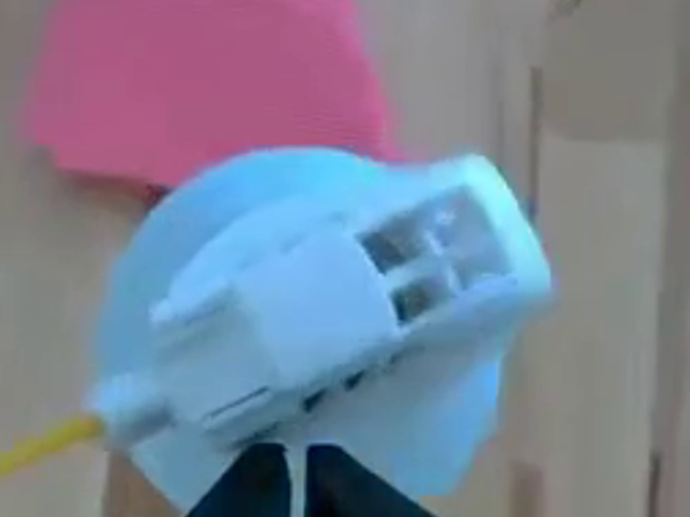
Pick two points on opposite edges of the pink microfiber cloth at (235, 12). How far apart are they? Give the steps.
True size ~ 9.7 cm
Edges: (53, 12), (357, 12)
Size in the image = 357 - 53 = 304 px
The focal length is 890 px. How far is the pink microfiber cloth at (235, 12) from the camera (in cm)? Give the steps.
Distance from the camera = focal length * true size / size in the image = 890 * 9.7 / 304 = 28.4 cm
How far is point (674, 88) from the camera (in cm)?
29.7
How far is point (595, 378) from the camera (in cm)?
28.7
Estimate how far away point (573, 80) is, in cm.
29.8
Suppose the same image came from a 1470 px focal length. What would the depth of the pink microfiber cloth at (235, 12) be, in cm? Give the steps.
Distance from the camera = focal length * true size / size in the image = 1470 * 9.7 / 304 = 46.9 cm
